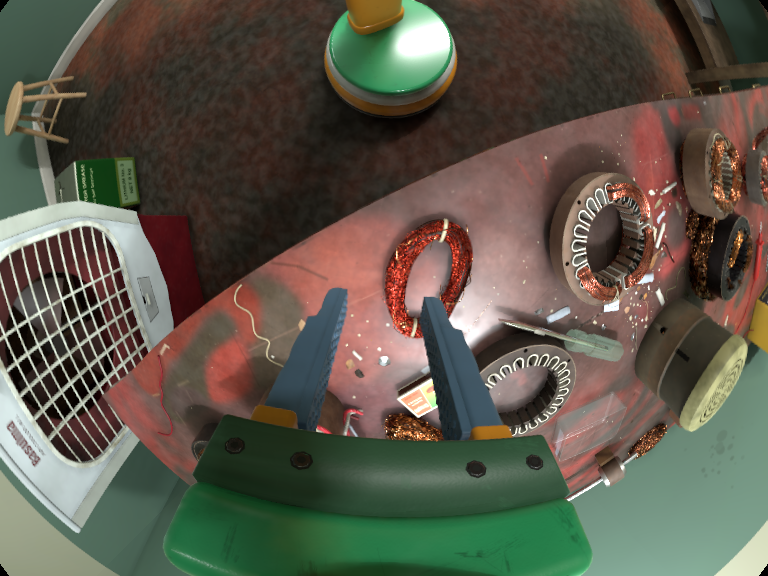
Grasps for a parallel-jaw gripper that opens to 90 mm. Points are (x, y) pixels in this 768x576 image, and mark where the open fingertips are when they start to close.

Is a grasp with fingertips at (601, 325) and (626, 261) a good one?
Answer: No

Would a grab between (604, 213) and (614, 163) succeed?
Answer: Yes

